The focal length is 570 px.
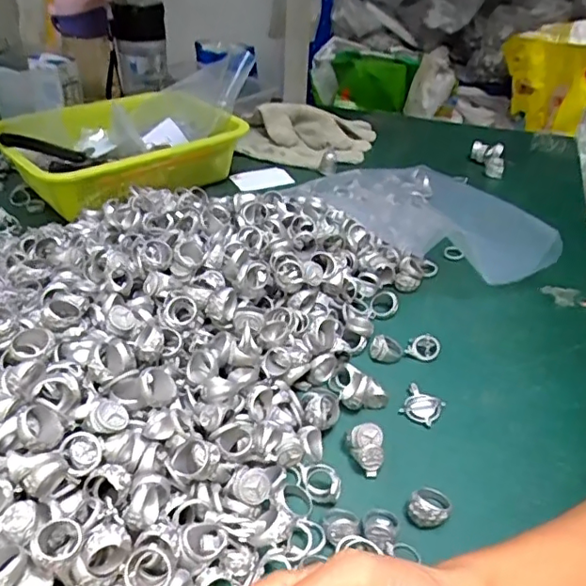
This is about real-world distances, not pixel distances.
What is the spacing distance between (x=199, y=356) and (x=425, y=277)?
10.66 inches

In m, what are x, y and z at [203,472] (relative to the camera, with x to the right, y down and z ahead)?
(-0.053, 0.107, 0.336)

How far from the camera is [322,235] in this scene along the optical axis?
519mm

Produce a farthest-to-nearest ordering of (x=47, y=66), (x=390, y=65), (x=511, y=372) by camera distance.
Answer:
(x=390, y=65) > (x=47, y=66) > (x=511, y=372)

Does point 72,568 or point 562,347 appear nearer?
point 72,568

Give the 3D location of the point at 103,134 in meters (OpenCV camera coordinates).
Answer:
(-0.246, -0.205, 0.746)

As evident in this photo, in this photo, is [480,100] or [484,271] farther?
[480,100]

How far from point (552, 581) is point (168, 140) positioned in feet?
2.098

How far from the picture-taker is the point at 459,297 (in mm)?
538

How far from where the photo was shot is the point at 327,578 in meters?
0.200

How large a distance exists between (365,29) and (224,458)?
92.97 inches

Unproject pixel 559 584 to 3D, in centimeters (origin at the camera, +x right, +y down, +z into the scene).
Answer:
(11.9, 13.0, 25.2)

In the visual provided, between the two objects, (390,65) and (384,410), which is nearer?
(384,410)

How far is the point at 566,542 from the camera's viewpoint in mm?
271

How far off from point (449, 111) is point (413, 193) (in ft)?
4.581

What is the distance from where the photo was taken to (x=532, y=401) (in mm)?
435

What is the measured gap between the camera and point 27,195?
69.0cm

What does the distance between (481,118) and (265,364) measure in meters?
1.894

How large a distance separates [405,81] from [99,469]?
6.008ft

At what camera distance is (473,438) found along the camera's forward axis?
0.406 metres

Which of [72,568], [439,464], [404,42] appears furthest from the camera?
[404,42]

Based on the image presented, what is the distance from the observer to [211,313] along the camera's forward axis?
1.370 ft

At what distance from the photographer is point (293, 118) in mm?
883
